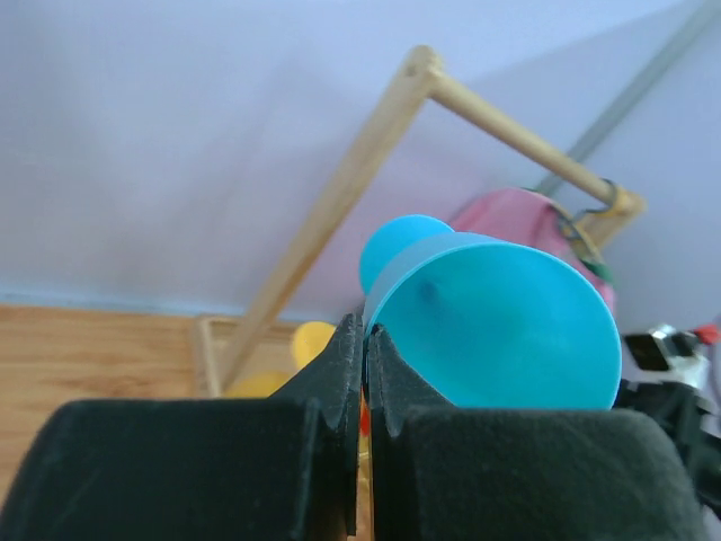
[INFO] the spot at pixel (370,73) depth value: 62.4 cm
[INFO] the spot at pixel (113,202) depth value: 61.0 cm
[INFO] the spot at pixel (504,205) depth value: 84.0 cm
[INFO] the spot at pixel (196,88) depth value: 54.7 cm
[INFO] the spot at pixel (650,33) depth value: 76.9 cm
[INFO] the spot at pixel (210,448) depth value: 3.2 cm
